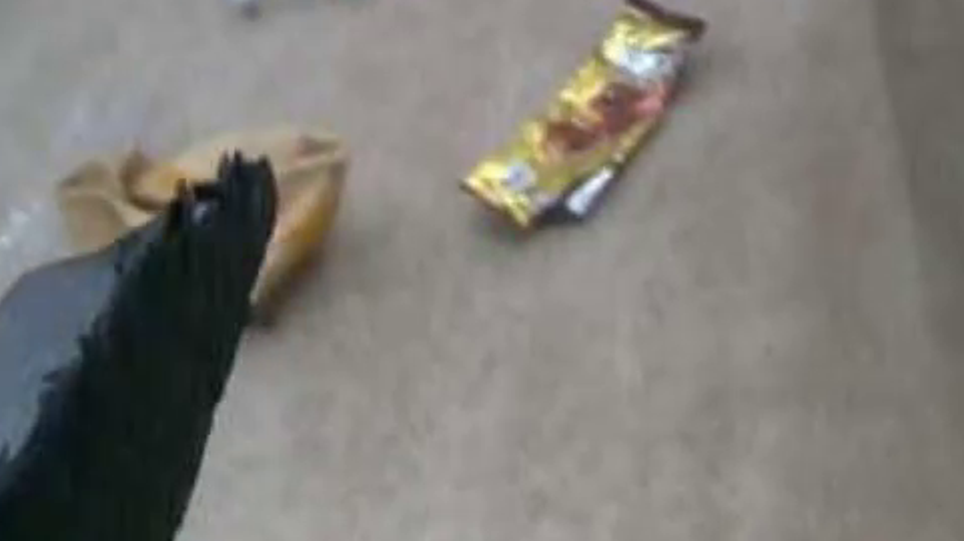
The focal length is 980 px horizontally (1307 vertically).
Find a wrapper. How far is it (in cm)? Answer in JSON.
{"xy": [588, 113], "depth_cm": 71.3}
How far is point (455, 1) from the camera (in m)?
0.850
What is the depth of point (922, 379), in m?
0.549
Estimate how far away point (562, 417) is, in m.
0.560
